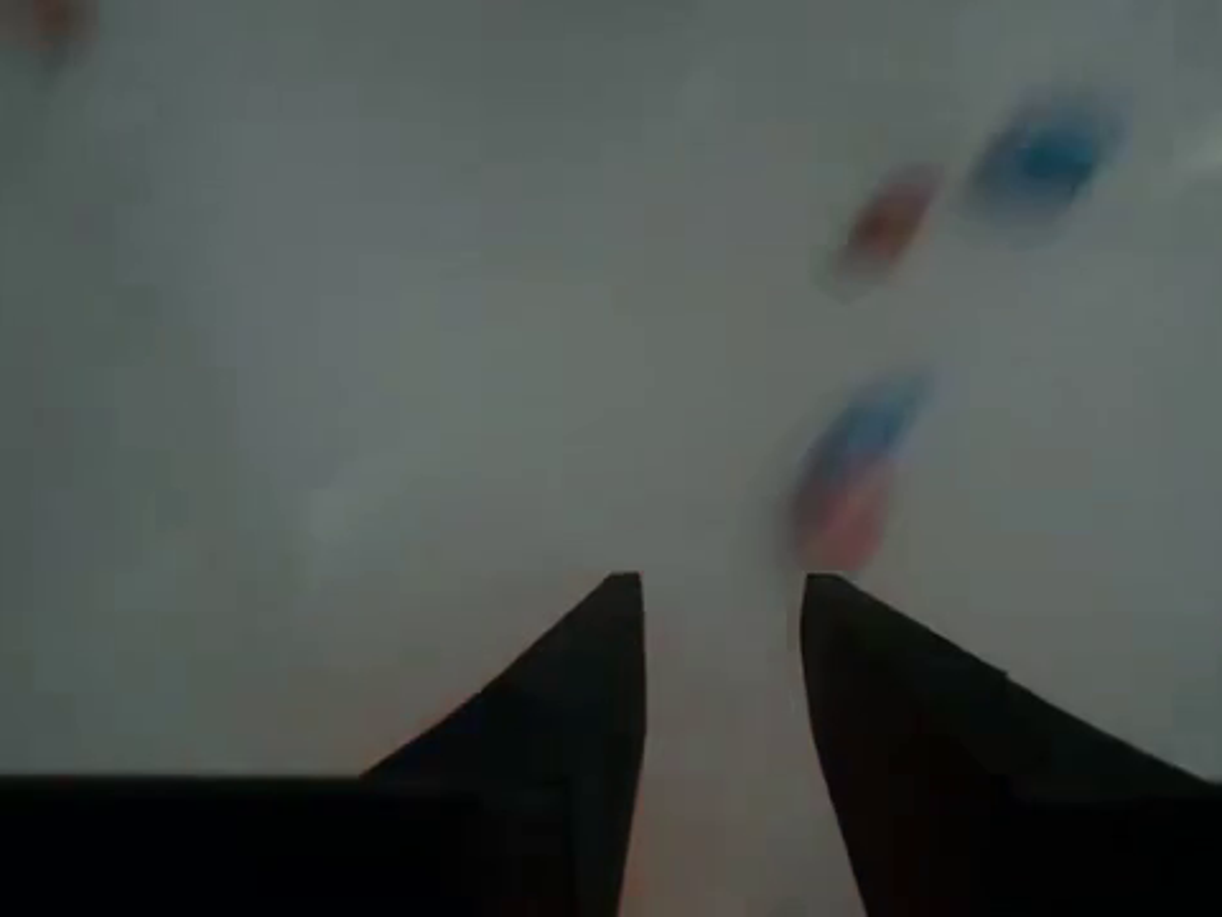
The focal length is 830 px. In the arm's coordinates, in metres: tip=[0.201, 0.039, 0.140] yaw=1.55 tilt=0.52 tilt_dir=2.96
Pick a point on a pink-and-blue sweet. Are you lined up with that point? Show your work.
Pink-and-blue sweet: at (854, 472)
Going straight down, the gripper lands at: (641, 599)
Offset right in the picture ≈ 0.069 m
Offset up in the picture ≈ 0.041 m
Picture right, in the arm's axes = (cos(yaw), sin(yaw)) = (cos(1.55), sin(1.55)) = (0.021, 1.000)
Picture up, in the arm's axes = (-sin(yaw), cos(yaw)) = (-1.000, 0.021)
Move = offset right · picture right + offset up · picture up = 0.069 · (0.021, 1.000) + 0.041 · (-1.000, 0.021) = (-0.040, 0.070) m
New position = tip + move = (0.201, 0.039) + (-0.040, 0.070) = (0.161, 0.109) m
Length of the move = √((-0.040)² + 0.070²) = 0.081 m
Lined up (within 0.02 m)? 0.081 ≥ 0.02, so no
